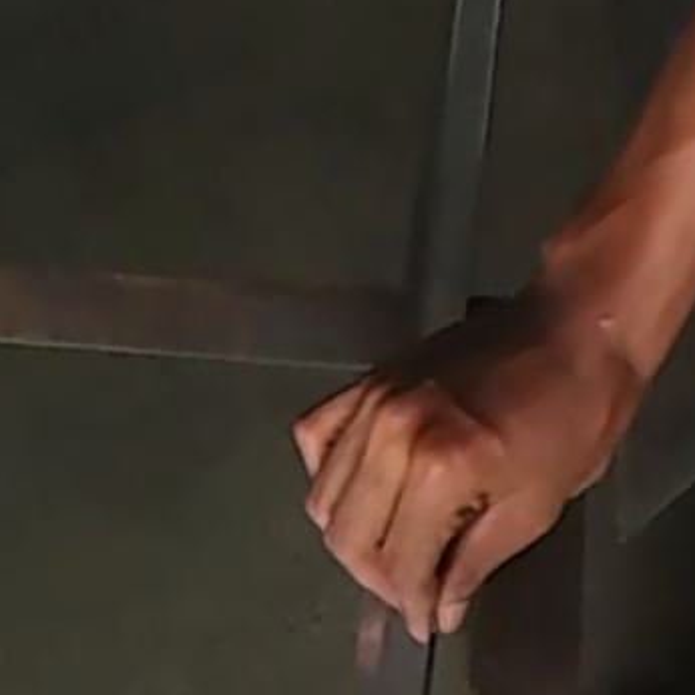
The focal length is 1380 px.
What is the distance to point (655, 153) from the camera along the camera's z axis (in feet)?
1.52

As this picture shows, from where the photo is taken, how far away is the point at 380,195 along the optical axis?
76.59 inches

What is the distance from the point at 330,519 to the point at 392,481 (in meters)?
0.04

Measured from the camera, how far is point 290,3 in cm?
175.3

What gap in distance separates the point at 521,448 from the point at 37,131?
4.291ft

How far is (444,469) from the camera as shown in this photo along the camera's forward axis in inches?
17.66

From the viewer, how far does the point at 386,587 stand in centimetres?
48.8

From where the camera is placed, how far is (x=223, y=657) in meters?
1.33

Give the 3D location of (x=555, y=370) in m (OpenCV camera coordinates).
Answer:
(0.070, 0.008, 0.465)

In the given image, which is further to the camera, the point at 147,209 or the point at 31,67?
the point at 147,209

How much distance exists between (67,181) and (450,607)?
1.31 meters

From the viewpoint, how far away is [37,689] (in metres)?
1.34

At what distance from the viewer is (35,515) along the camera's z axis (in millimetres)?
1411

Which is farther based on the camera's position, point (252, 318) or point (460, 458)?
point (252, 318)

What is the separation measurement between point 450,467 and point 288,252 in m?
1.50

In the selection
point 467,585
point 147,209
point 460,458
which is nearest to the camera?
point 460,458

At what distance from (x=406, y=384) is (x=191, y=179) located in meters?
1.37

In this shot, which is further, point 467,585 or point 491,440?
point 467,585

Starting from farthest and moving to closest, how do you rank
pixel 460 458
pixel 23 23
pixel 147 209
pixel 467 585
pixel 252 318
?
1. pixel 147 209
2. pixel 23 23
3. pixel 252 318
4. pixel 467 585
5. pixel 460 458

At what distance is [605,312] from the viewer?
1.529ft

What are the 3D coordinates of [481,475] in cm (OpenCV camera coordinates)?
(4.4, 4.2, 45.0)

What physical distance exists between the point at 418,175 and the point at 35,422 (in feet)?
2.52

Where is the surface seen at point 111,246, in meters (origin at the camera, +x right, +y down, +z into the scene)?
(-0.308, -0.131, 1.803)
